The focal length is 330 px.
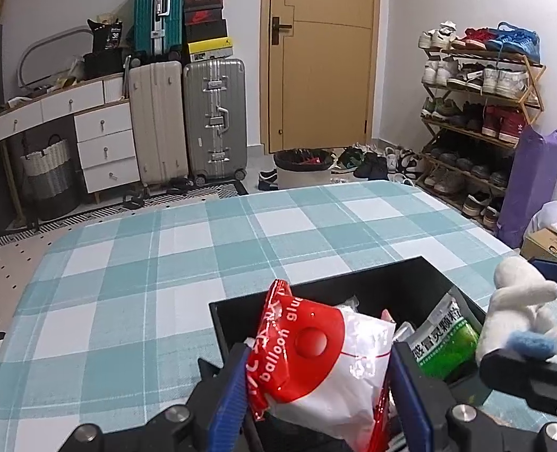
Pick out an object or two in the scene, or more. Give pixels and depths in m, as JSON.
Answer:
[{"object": "green packet", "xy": [446, 338], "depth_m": 0.201}, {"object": "black open box", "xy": [391, 288], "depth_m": 0.252}, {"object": "plush", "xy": [521, 312], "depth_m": 0.114}, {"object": "checked tablecloth", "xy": [165, 285], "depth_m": 0.351}]

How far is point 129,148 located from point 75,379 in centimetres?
171.1

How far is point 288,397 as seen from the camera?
0.10 metres

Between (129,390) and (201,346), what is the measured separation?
0.08 m

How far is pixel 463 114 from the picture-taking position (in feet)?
4.72

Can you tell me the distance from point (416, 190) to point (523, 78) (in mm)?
1079

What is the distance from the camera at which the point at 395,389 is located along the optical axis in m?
0.09

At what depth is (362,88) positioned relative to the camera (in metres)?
2.42

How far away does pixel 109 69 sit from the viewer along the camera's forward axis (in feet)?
4.95

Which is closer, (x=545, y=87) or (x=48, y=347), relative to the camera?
(x=48, y=347)

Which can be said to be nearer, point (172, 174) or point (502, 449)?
point (502, 449)

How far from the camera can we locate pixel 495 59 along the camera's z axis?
3.699 ft

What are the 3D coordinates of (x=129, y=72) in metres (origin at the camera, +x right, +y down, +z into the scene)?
(-0.823, -0.843, 1.504)

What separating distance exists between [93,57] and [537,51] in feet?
7.32

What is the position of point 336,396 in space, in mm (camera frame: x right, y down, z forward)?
(18, 55, 94)

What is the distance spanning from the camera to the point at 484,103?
1.36 metres

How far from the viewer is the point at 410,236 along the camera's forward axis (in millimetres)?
436

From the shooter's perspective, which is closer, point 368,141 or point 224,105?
point 224,105
